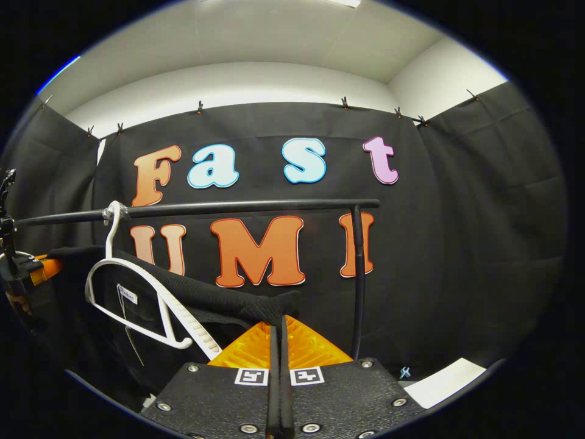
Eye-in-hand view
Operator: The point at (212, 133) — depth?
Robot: about 85.3 cm
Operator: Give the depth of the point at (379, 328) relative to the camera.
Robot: about 83.3 cm
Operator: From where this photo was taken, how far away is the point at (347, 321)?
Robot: about 80.6 cm
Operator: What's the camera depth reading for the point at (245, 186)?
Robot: about 83.3 cm
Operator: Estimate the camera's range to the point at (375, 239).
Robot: about 87.4 cm
